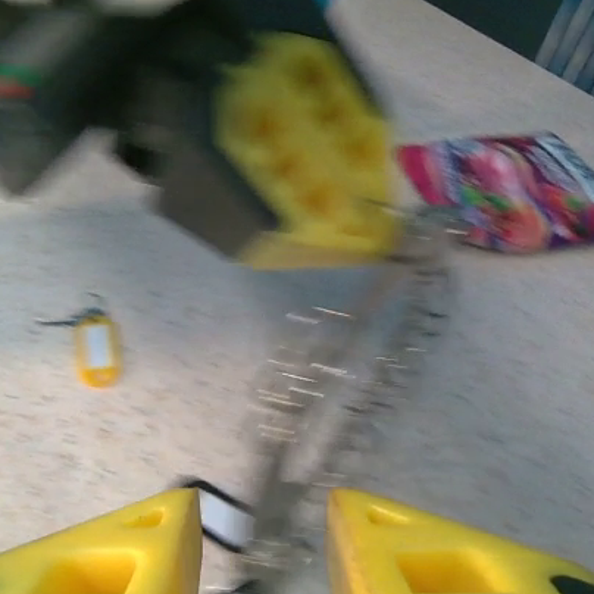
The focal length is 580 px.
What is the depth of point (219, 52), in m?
0.130
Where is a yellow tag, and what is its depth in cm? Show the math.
Location: (94, 334)
Opposite edges: (77, 353), (120, 350)
Size in the image = sqrt((120 - 77)^2 + (353 - 350)^2) = 43 px
True size ≈ 2.4 cm
Depth = focal length * true size / size in the image = 580 * 2.4 / 43 = 32.4 cm
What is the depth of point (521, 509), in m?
0.285
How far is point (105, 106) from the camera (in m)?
0.128
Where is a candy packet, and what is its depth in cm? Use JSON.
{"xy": [525, 194], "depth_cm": 41.5}
